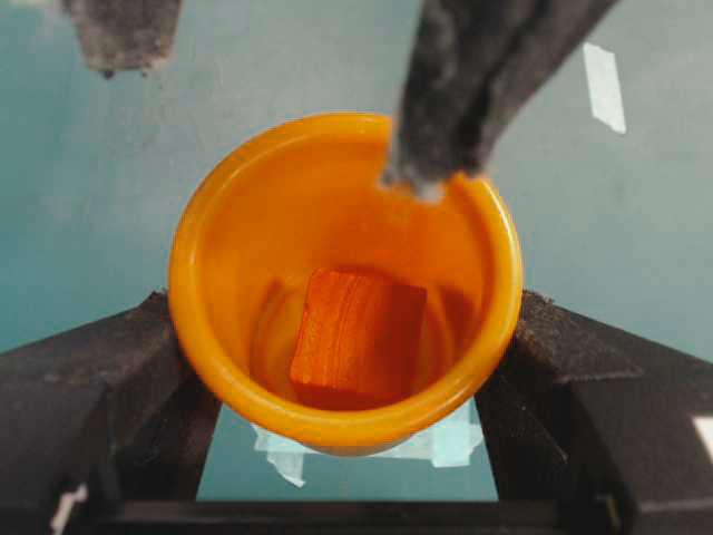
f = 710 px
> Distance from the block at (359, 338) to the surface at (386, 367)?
About 0.008 meters
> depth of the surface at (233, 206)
About 0.125 meters
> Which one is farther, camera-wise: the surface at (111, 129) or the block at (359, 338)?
The surface at (111, 129)
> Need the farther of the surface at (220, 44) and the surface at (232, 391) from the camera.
The surface at (220, 44)
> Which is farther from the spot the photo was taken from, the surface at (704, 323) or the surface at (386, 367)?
The surface at (704, 323)
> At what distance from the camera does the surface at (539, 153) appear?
About 0.267 meters
